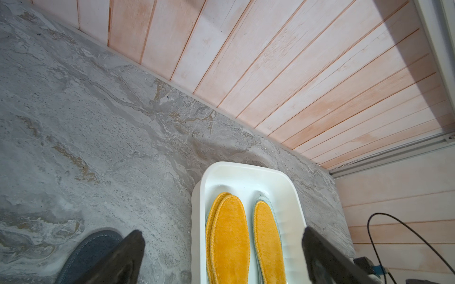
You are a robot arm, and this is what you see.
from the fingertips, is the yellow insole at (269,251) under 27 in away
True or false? True.
